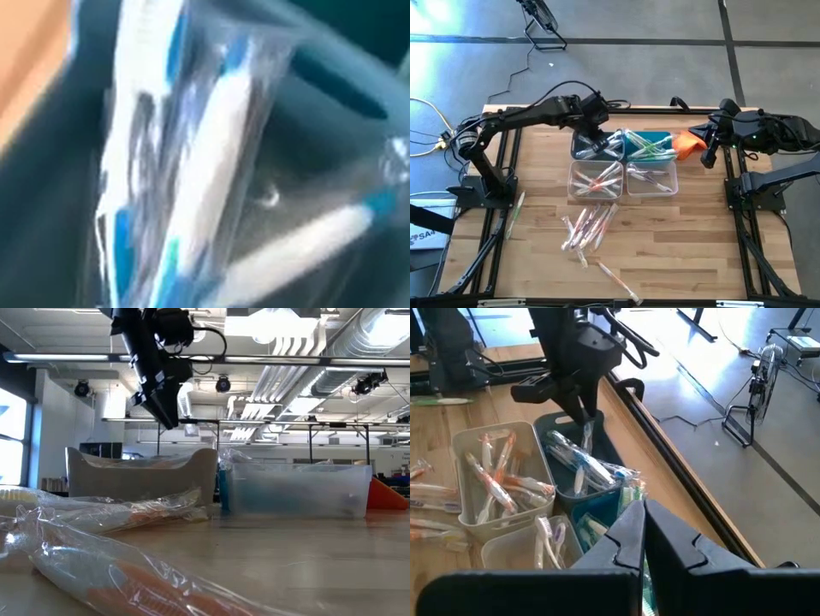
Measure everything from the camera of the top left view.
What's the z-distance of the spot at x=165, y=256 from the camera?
Roughly 0.195 meters.

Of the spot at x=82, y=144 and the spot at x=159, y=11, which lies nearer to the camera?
The spot at x=159, y=11.

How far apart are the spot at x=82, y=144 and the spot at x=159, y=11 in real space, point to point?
Roughly 0.067 meters.

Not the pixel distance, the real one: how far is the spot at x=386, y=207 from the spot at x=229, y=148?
Roughly 0.055 meters.

